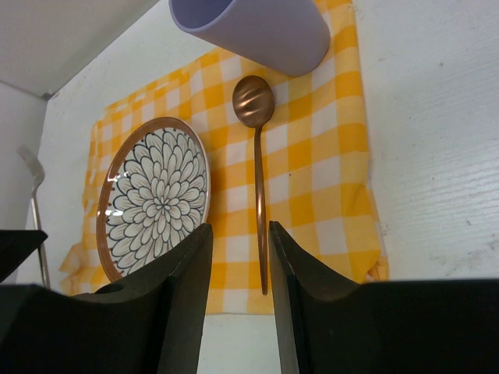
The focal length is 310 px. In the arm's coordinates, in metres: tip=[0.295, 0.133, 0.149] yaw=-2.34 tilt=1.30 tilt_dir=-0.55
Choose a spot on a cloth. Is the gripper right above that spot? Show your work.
Cloth: pixel (314, 138)
Where the gripper would land: (329, 252)
Offset right in the image ≈ -0.004 m
Offset up in the image ≈ 0.096 m
Image right, in the arm's axes = (cos(yaw), sin(yaw)) = (cos(-2.34), sin(-2.34)) = (-0.696, -0.718)
Image up, in the arm's axes = (-sin(yaw), cos(yaw)) = (0.718, -0.696)
Move = offset right × image right + offset up × image up = -0.004 × (-0.696, -0.718) + 0.096 × (0.718, -0.696) = (0.072, -0.064) m
New position = tip + move = (0.295, 0.133) + (0.072, -0.064) = (0.367, 0.069) m
Distance to move = √(0.072² + (-0.064)²) = 0.096 m
Lined up (within 0.02 m)? 0.096 ≥ 0.02, so no
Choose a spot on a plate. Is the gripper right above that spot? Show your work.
Plate: pixel (154, 194)
Where the gripper would land: (329, 252)
Offset right in the image ≈ -0.227 m
Offset up in the image ≈ 0.095 m
Image right, in the arm's axes = (cos(yaw), sin(yaw)) = (cos(-2.34), sin(-2.34)) = (-0.696, -0.718)
Image up, in the arm's axes = (-sin(yaw), cos(yaw)) = (0.718, -0.696)
Move = offset right × image right + offset up × image up = -0.227 × (-0.696, -0.718) + 0.095 × (0.718, -0.696) = (0.226, 0.097) m
New position = tip + move = (0.295, 0.133) + (0.226, 0.097) = (0.521, 0.230) m
Distance to move = √(0.226² + 0.097²) = 0.246 m
Lined up (within 0.02 m)? 0.246 ≥ 0.02, so no
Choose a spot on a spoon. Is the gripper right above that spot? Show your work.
Spoon: pixel (253, 104)
Where the gripper would land: (329, 252)
Offset right in the image ≈ -0.061 m
Offset up in the image ≈ 0.149 m
Image right, in the arm's axes = (cos(yaw), sin(yaw)) = (cos(-2.34), sin(-2.34)) = (-0.696, -0.718)
Image up, in the arm's axes = (-sin(yaw), cos(yaw)) = (0.718, -0.696)
Move = offset right × image right + offset up × image up = -0.061 × (-0.696, -0.718) + 0.149 × (0.718, -0.696) = (0.149, -0.060) m
New position = tip + move = (0.295, 0.133) + (0.149, -0.060) = (0.444, 0.073) m
Distance to move = √(0.149² + (-0.060)²) = 0.161 m
Lined up (within 0.02 m)? 0.161 ≥ 0.02, so no
